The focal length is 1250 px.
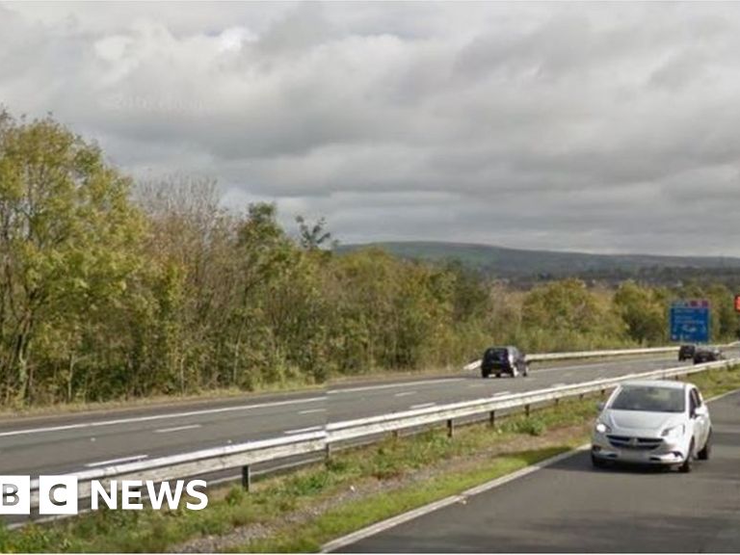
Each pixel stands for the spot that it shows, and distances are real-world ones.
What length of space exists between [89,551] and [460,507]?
505cm

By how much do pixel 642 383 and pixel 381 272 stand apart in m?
49.0

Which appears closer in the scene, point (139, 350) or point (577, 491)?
point (577, 491)

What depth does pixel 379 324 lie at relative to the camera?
211 ft

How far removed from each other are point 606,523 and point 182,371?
1251 inches

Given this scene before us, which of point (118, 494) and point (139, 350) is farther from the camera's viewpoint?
point (139, 350)

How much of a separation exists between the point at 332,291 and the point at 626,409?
38.4m

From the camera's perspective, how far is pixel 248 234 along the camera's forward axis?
1954 inches

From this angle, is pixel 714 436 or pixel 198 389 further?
pixel 198 389

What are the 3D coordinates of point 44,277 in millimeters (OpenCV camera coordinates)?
(-9381, 14, 36573)

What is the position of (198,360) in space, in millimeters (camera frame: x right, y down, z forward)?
(-6172, 2994, 45309)

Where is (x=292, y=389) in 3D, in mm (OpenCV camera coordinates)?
(-2933, 4251, 47633)

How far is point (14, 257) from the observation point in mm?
36762

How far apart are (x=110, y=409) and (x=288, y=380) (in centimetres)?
1629

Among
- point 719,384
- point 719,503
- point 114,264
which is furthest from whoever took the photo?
point 719,384

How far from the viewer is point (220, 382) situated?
4688 centimetres

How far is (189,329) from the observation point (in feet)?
148

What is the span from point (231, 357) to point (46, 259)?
1243 cm

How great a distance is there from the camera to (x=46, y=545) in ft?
38.7

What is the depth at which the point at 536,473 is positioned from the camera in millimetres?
19141

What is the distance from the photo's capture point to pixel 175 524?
13.0m

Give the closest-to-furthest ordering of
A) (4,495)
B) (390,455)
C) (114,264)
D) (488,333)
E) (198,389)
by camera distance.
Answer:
(4,495) → (390,455) → (114,264) → (198,389) → (488,333)

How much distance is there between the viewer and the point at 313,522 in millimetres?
13632
